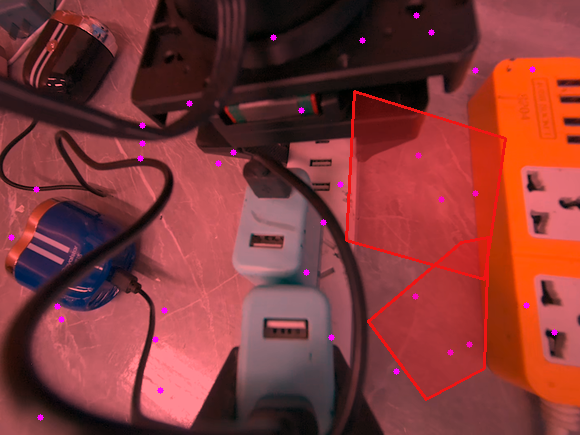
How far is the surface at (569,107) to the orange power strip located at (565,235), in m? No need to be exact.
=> About 0.06 metres.
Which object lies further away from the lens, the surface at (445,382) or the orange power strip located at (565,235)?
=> The surface at (445,382), by depth.
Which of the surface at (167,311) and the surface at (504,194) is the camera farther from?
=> My answer is the surface at (167,311).
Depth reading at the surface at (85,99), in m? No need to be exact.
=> 0.22 metres, roughly.
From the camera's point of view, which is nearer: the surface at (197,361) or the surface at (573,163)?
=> Looks like the surface at (573,163).
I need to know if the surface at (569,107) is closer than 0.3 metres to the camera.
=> Yes.
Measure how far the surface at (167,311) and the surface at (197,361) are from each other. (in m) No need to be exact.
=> About 0.03 metres.
